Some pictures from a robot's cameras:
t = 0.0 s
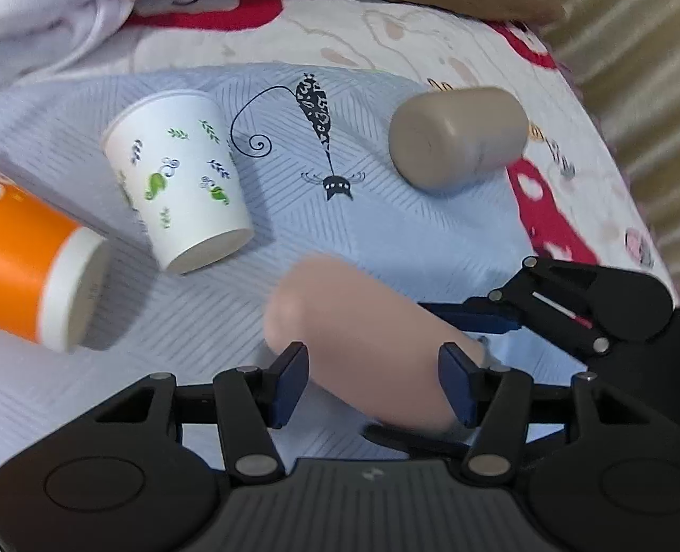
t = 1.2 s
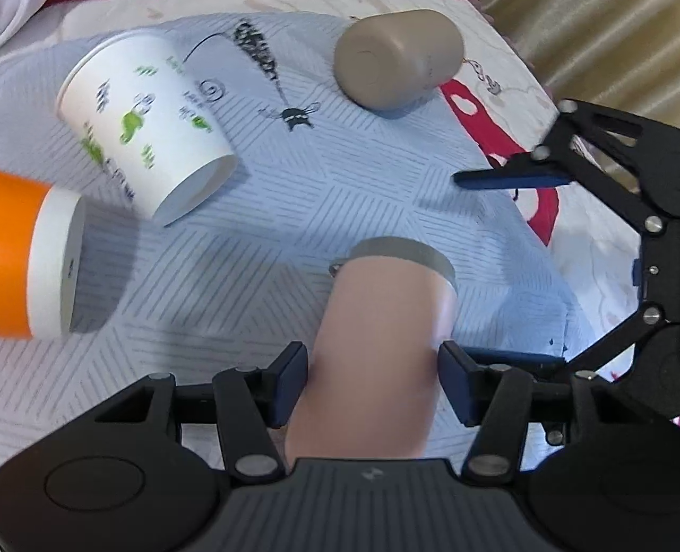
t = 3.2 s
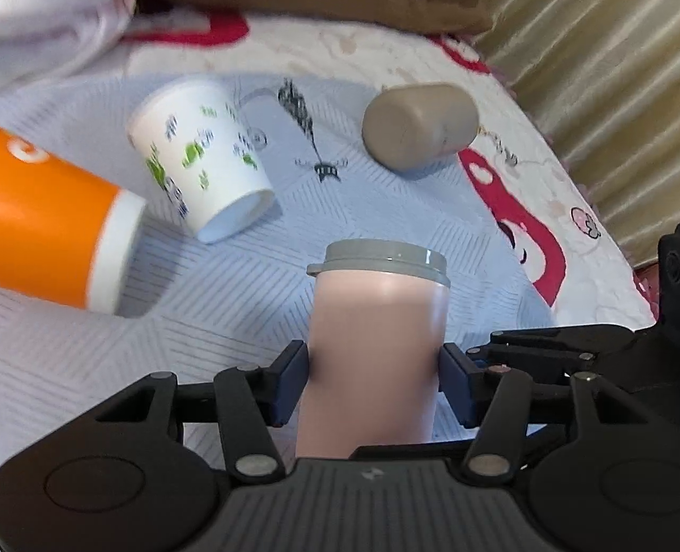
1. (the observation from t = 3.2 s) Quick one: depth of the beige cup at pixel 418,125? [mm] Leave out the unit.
296
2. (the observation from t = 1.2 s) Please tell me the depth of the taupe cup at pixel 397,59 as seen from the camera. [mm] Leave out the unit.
240
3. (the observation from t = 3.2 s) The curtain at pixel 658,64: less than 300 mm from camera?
No.
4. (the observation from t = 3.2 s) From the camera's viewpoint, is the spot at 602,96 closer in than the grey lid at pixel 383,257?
No.
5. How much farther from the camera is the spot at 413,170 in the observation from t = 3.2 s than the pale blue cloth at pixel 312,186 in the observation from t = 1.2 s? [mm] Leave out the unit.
122
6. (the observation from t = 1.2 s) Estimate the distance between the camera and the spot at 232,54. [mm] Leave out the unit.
247
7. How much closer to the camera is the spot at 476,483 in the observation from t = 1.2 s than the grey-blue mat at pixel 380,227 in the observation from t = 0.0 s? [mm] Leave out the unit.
218
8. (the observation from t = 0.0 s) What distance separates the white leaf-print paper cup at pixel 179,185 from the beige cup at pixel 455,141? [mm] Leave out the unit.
177
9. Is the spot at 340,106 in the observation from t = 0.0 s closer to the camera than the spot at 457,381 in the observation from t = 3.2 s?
No.
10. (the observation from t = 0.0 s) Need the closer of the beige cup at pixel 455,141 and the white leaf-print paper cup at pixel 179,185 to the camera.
white leaf-print paper cup
